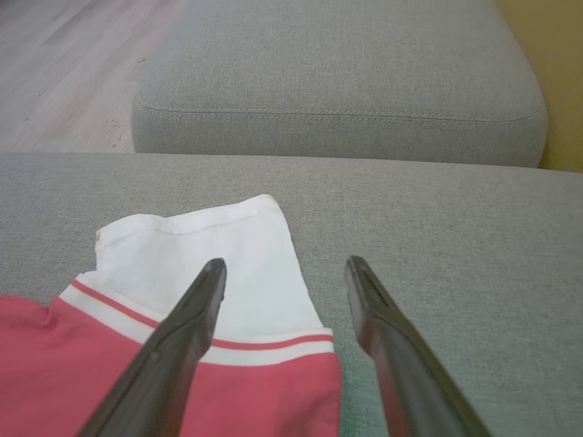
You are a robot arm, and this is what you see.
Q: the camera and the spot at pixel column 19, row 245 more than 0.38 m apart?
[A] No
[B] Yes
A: [A] No
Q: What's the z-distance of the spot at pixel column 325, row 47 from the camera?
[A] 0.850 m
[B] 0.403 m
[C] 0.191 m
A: [B] 0.403 m
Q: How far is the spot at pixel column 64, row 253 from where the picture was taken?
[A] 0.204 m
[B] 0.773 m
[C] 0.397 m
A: [A] 0.204 m
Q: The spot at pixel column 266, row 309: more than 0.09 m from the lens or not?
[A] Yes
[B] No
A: [A] Yes
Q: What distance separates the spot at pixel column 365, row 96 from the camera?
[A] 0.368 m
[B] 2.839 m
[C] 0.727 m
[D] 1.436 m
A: [A] 0.368 m
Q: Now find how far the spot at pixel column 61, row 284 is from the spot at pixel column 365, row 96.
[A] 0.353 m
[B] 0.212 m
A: [A] 0.353 m
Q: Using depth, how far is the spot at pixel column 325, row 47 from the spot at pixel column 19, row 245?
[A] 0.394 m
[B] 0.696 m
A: [A] 0.394 m
